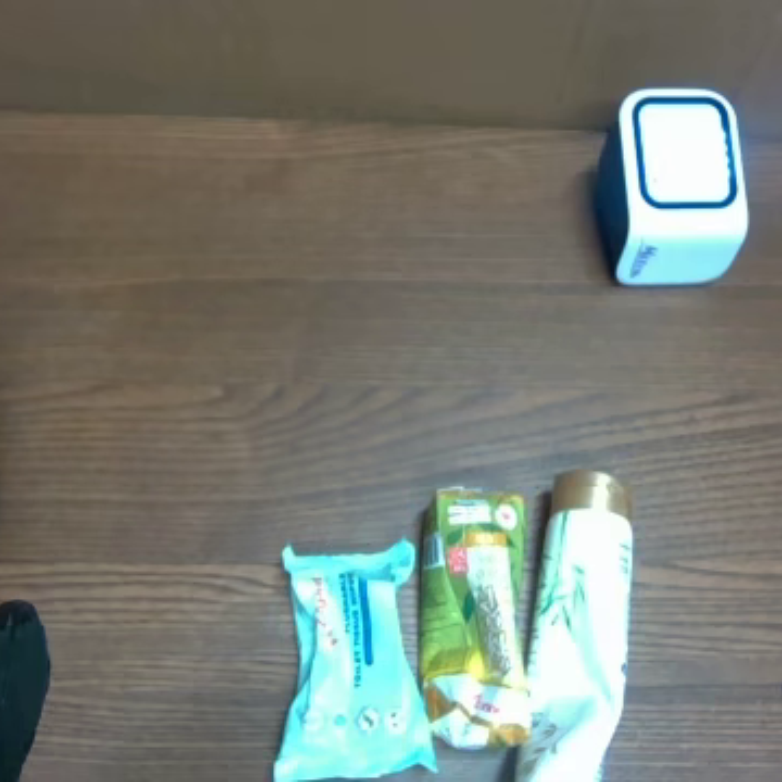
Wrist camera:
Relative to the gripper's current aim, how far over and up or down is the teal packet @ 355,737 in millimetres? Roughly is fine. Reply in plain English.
The gripper is lined up with the teal packet @ 355,737 once it moves 26 mm to the left and 250 mm down.
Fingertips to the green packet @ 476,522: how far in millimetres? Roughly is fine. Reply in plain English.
From the fingertips, the distance to the green packet @ 476,522 comes to 309 mm.
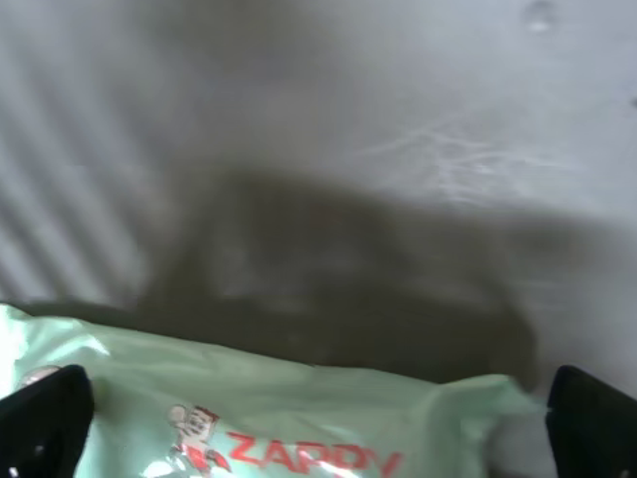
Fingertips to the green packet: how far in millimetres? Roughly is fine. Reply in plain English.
From the fingertips, the distance to the green packet comes to 20 mm.
